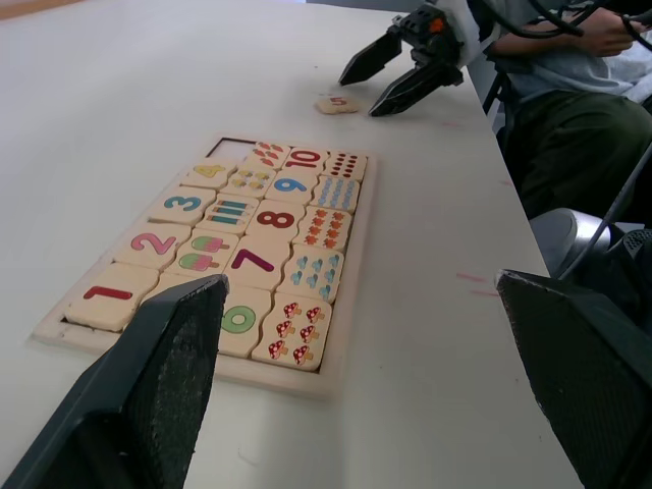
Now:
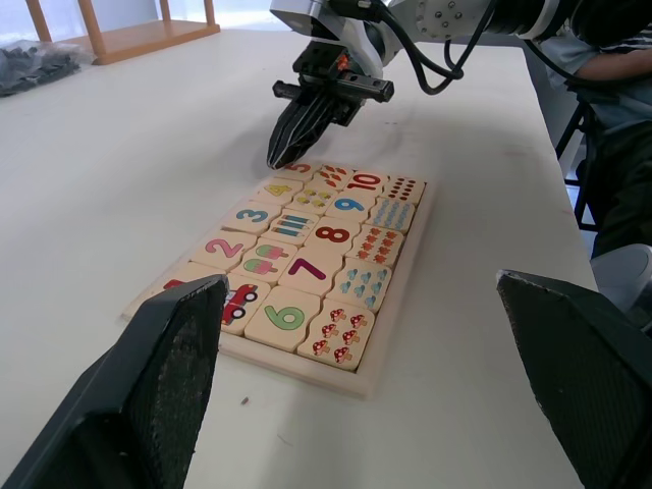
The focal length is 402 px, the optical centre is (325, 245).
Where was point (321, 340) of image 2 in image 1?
[277, 341]
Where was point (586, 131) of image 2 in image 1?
[504, 100]
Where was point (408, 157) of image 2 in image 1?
[346, 130]
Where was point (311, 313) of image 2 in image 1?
[262, 311]
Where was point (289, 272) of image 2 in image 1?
[233, 266]
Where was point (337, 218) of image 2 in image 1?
[279, 201]
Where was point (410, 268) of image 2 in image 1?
[361, 251]
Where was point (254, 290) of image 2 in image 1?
hidden
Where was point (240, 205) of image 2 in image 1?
[168, 191]
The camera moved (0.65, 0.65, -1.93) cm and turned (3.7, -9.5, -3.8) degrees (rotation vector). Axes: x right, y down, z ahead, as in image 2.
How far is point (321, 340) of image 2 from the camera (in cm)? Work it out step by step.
In image 1: (277, 341)
Lens distortion: small
With the camera's turn undone = (277, 341) rotated by (-3.7, 9.5, 3.8) degrees = (336, 367)
Disparity in y = 367 - 340 = 27 px
Pixels from centre = 367 - 245 = 122 px
Depth = (focal length * move down - pixels from centre * move ahead) / disparity = (402 * 0.65 - 122 * (-1.93)) / 27 = (261.3 - (-235.46)) / 27 = 496.76 / 27 = 18.4 cm
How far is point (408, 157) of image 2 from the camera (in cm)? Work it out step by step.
In image 1: (346, 130)
Lens distortion: small
With the camera's turn undone = (346, 130) rotated by (-3.7, 9.5, 3.8) degrees = (420, 159)
Disparity in x = 420 - 408 = 12 px
Pixels from centre = 420 - 325 = 95 px
Depth = (focal length * move right - pixels from centre * move ahead) / disparity = (402 * 0.65 - 95 * (-1.93)) / 12 = (261.3 - (-183.35)) / 12 = 444.65 / 12 = 37.1 cm
